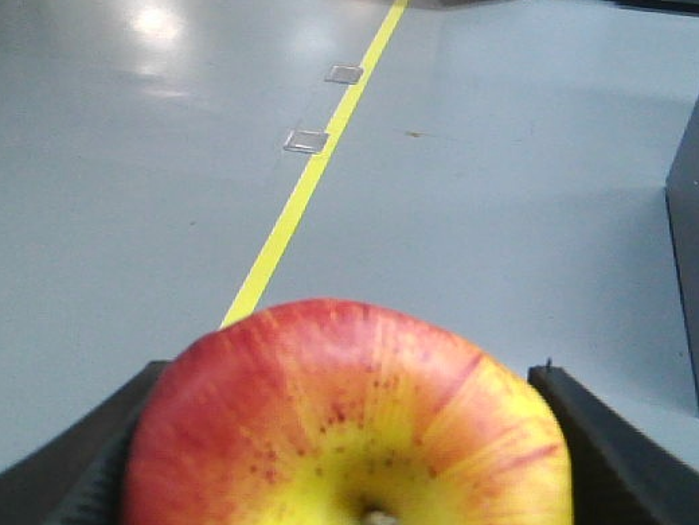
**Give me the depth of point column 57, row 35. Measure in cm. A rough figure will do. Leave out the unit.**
263

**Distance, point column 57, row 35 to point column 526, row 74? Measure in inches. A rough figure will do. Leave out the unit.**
72

